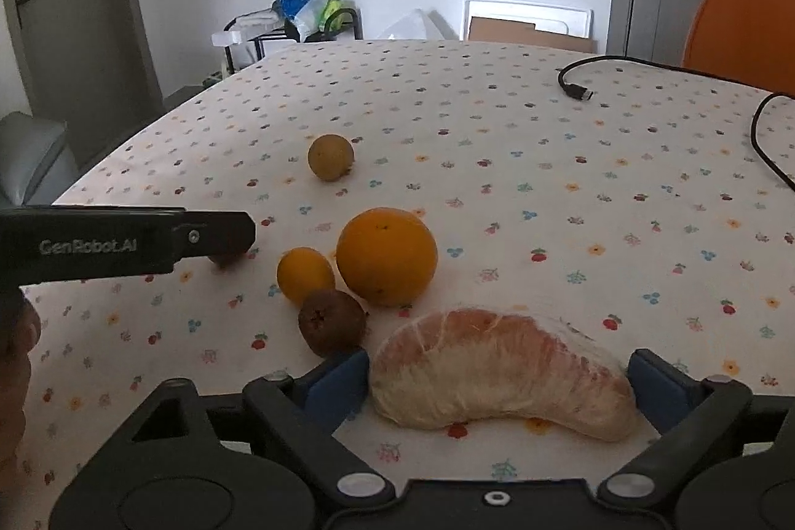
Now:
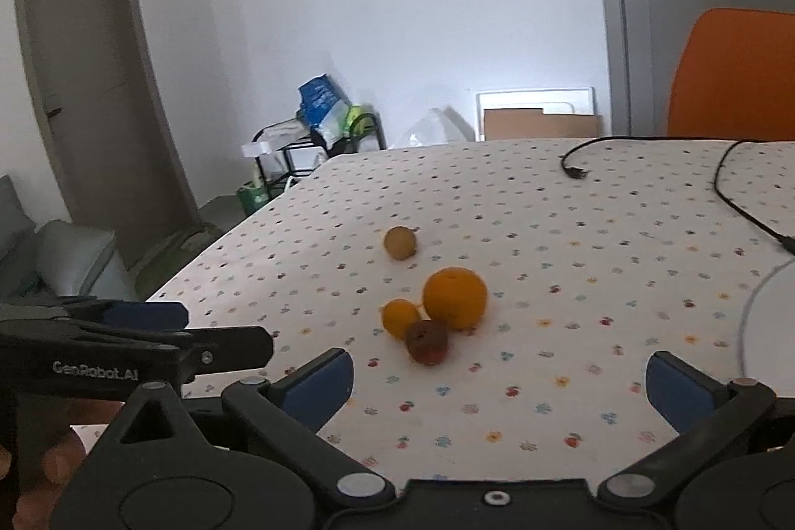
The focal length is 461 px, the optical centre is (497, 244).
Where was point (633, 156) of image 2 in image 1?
[649, 84]
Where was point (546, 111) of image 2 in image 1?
[538, 27]
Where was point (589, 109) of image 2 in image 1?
[584, 32]
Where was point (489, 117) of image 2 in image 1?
[475, 24]
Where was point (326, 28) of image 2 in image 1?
out of view
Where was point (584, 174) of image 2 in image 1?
[587, 94]
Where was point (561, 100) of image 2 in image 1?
[555, 18]
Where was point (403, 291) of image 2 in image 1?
[320, 230]
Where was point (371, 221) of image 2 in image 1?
[305, 124]
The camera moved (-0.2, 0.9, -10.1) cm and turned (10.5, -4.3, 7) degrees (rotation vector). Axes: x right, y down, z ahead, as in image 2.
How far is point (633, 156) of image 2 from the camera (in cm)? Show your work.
Match in image 1: (649, 84)
Lens distortion: too large to triangulate
Estimated depth ≈ 46.6 cm
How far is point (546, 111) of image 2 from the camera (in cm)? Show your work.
Match in image 1: (538, 27)
Lens distortion: too large to triangulate
Estimated depth ≈ 166.2 cm
